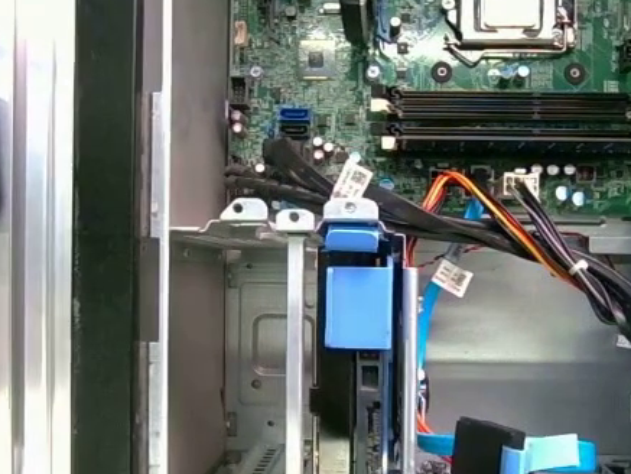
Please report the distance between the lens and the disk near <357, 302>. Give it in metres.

0.18 metres

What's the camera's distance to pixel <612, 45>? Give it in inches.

12 inches

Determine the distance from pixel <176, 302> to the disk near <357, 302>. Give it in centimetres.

11 centimetres

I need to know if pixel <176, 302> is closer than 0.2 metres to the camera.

no

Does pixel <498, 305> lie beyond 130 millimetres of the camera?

yes

